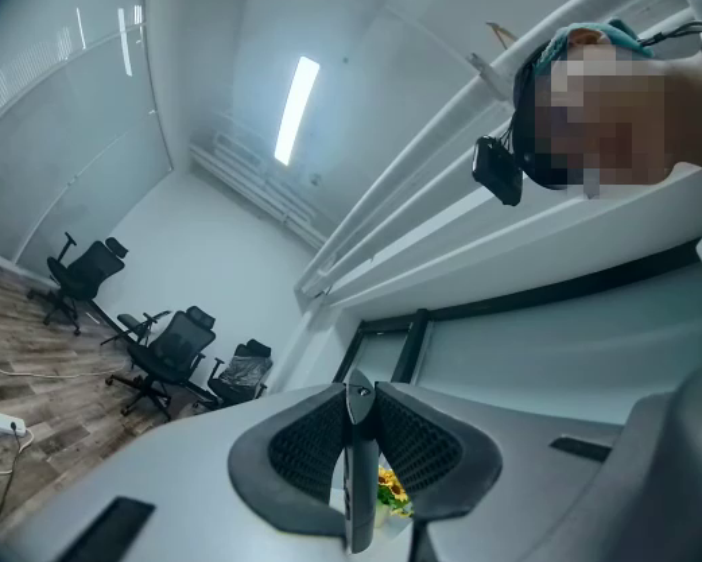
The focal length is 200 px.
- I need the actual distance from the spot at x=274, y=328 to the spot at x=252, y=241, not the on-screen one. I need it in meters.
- roughly 1.33 m
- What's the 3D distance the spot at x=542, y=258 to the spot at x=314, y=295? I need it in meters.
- roughly 2.53 m
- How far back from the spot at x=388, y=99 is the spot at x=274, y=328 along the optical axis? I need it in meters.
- roughly 1.31 m
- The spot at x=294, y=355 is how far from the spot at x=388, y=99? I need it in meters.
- roughly 3.07 m
